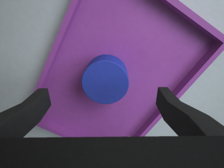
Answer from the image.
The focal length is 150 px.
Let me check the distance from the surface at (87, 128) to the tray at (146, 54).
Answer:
15.5 cm
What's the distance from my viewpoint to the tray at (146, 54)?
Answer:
19.1 cm
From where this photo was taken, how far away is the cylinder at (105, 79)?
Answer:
17.2 cm
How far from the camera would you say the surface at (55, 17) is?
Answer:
17.8 cm
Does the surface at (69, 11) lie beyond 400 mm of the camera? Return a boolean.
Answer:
false
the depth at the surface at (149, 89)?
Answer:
21.2 cm
